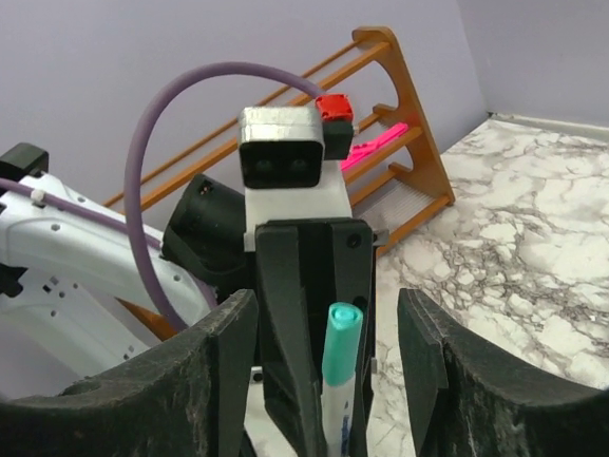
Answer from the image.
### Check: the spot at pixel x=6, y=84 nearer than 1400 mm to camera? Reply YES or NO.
YES

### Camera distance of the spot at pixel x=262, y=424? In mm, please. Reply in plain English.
From the lens, the spot at pixel x=262, y=424 is about 596 mm away.

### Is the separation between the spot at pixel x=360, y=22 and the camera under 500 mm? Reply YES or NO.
NO

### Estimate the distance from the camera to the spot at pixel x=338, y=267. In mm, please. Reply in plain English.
The range from the camera to the spot at pixel x=338, y=267 is 230 mm.

